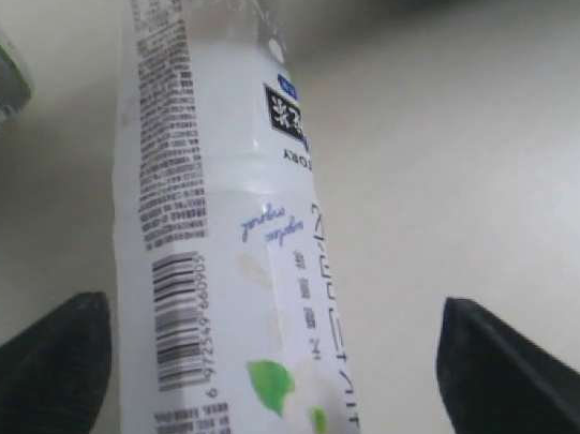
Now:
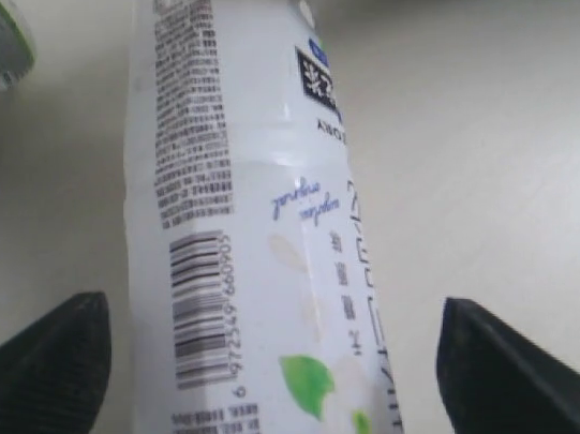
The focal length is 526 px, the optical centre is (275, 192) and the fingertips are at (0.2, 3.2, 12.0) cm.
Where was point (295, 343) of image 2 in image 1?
[260, 350]
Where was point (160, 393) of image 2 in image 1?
[144, 395]
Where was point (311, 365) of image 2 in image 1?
[274, 369]
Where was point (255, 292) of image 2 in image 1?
[226, 305]
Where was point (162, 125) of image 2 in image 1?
[145, 157]
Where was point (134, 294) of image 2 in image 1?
[122, 308]
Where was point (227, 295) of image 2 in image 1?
[202, 308]
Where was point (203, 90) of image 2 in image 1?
[180, 126]
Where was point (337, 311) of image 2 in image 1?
[299, 321]
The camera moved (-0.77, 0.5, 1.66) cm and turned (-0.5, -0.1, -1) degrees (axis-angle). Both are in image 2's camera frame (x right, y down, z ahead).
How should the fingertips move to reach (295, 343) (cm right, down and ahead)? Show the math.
Same point in image 1: (260, 350)
Lens distortion: small
Corrected for the turn = (260, 350) rotated by (0.5, 0.1, 1) degrees = (258, 345)
Shift in x = 258 - 295 = -37 px
Pixels from centre = 258 - 275 = -17 px
Depth = (focal length * move right - pixels from centre * move ahead) / shift = (526 * (-0.77) - (-17) * 1.66) / (-37) = (-405.02 - (-28.22)) / (-37) = -376.8 / (-37) = 10.2 cm
Right of the camera = (x - centre x) * depth / focal length = (295 - 275) * 10.2 / 526 = 0.4 cm
Down from the camera = (y - centre y) * depth / focal length = (343 - 192) * 10.2 / 526 = 2.9 cm
Offset = (right, down, depth) - fingertips = (0.4, 2.9, 10.2) - (0.2, 3.2, 12.0) = (0.2, -0.3, -1.8) cm
If I closed now, would that point be between the fingertips? yes
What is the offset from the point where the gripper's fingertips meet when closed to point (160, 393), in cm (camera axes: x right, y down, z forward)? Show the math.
Same point in image 1: (144, 395)
Lens distortion: small
Corrected for the turn = (144, 395) rotated by (0.5, 0.1, 1) degrees = (142, 387)
Shift in x = 142 - 160 = -18 px
Pixels from centre = 142 - 275 = -133 px
Depth = (focal length * move right - pixels from centre * move ahead) / shift = (526 * (-0.77) - (-133) * 1.66) / (-18) = (-405.02 - (-220.78)) / (-18) = -184.24 / (-18) = 10.2 cm
Right of the camera = (x - centre x) * depth / focal length = (160 - 275) * 10.2 / 526 = -2.2 cm
Down from the camera = (y - centre y) * depth / focal length = (393 - 192) * 10.2 / 526 = 3.9 cm
Offset = (right, down, depth) - fingertips = (-2.2, 3.9, 10.2) - (0.2, 3.2, 12.0) = (-2.4, 0.7, -1.8) cm
If I closed now, would that point be between the fingertips? maybe
